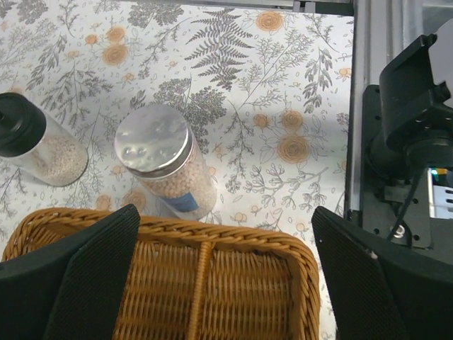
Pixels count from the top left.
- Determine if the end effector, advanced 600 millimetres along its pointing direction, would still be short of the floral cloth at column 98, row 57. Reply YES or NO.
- NO
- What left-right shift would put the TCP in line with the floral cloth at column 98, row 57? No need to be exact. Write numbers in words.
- left: one hundred ninety-nine millimetres
